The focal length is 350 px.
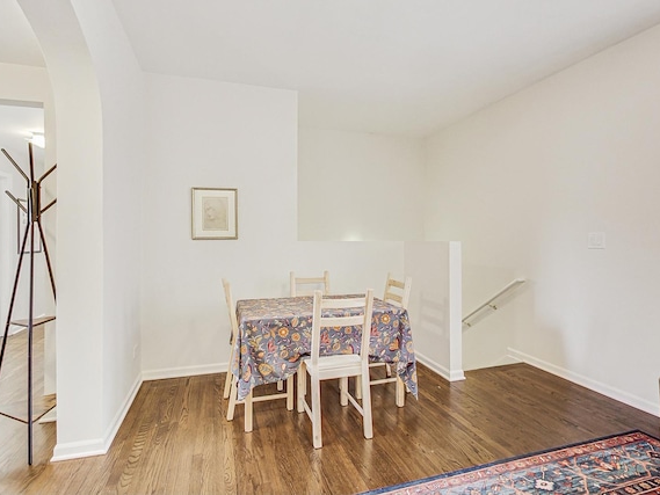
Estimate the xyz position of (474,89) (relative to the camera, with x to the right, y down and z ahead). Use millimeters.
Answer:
(1476, -1611, 3673)

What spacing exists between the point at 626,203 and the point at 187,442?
3573 millimetres

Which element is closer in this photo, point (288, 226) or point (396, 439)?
point (396, 439)

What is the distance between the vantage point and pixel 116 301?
2360 mm

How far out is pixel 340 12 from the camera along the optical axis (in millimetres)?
2393

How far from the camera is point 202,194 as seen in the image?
10.9ft

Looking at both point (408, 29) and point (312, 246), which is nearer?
point (408, 29)

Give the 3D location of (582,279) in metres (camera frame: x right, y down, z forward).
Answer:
(2.16, 0.28, 3.11)

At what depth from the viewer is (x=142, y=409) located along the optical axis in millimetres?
2598

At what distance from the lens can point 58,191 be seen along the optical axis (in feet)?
6.51

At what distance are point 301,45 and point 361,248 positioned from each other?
201 centimetres

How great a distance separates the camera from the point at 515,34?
2.68 metres

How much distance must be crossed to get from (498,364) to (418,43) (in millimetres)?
3316

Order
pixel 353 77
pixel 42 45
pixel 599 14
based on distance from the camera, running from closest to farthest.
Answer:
pixel 42 45
pixel 599 14
pixel 353 77

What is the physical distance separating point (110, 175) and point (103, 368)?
119cm

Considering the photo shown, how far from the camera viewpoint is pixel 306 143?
4856mm

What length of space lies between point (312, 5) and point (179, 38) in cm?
109

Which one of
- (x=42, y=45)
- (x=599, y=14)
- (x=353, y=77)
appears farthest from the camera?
(x=353, y=77)

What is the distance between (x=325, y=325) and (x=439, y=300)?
1.64m

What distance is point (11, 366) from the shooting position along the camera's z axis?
3424mm

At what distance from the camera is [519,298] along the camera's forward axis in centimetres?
373

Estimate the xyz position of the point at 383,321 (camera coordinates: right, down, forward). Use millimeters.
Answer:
(372, 523, 2509)

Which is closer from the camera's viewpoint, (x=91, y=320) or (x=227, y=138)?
(x=91, y=320)
